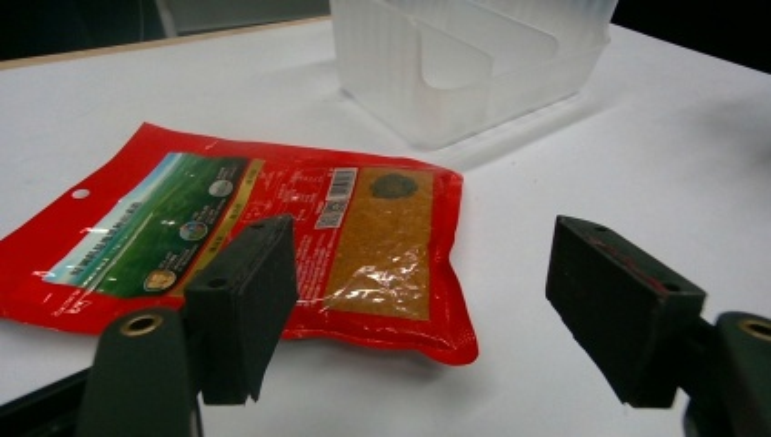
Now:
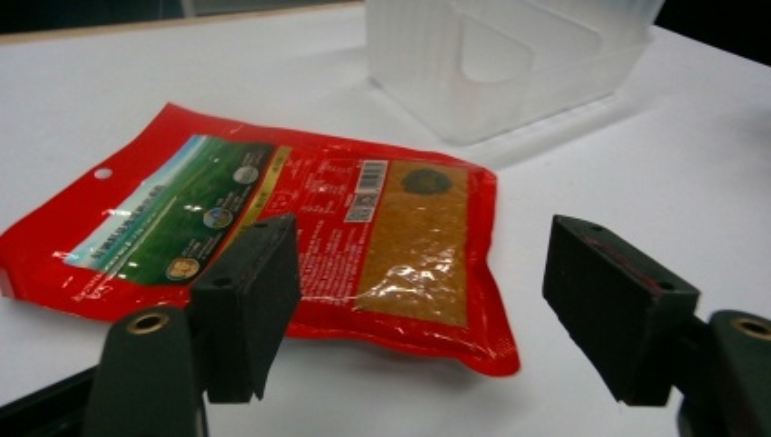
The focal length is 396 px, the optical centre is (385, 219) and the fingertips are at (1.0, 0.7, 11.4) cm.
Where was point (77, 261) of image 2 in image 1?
[56, 278]
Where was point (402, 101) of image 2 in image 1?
[372, 109]
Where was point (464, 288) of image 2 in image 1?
[427, 285]
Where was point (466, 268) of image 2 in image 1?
[429, 266]
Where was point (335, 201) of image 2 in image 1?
[306, 209]
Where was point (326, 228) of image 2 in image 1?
[297, 235]
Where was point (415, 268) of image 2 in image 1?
[380, 268]
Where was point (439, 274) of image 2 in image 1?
[403, 272]
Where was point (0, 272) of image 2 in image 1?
out of view
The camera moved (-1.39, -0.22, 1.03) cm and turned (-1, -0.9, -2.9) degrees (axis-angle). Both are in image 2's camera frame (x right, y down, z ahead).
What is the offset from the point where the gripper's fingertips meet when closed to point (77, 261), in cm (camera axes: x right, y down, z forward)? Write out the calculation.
In image 1: (56, 278)
Lens distortion: small
Corrected for the turn = (56, 278) rotated by (1, 0.9, 2.9) degrees = (65, 254)
Parallax in x = 65 - 77 = -12 px
Pixels from centre = 65 - 385 = -320 px
Depth = (focal length · move right - pixels from centre · move ahead) / parallax = (396 · (-1.39) - (-320) · 1.03) / (-12) = (-550.44 - (-329.6)) / (-12) = -220.84 / (-12) = 18.4 cm
Right of the camera ≈ -14.5 cm
Down from the camera ≈ 2.0 cm
From the fingertips = (right, down, depth) - fingertips = (-14.5, 2.0, 18.4) - (1.0, 0.7, 11.4) = (-15.5, 1.3, 7.0) cm
Would closing now pinch that exact spot? no
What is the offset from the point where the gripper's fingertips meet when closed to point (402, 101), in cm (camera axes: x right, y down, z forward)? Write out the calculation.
In image 1: (372, 109)
Lens distortion: small
Corrected for the turn = (372, 109) rotated by (1, 0.9, 2.9) degrees = (384, 101)
Parallax in x = 384 - 402 = -18 px
Pixels from centre = 384 - 385 = -1 px
Depth = (focal length · move right - pixels from centre · move ahead) / parallax = (396 · (-1.39) - (-1) · 1.03) / (-18) = (-550.44 - (-1.03)) / (-18) = -549.41 / (-18) = 30.5 cm
Right of the camera = (x - centre x) · depth / focal length = (402 - 385) · 30.5 / 396 = 1.3 cm
Down from the camera = (y - centre y) · depth / focal length = (101 - 219) · 30.5 / 396 = -9.1 cm
From the fingertips = (right, down, depth) - fingertips = (1.3, -9.1, 30.5) - (1.0, 0.7, 11.4) = (0.3, -9.8, 19.1) cm
Would closing now pinch that exact spot? no
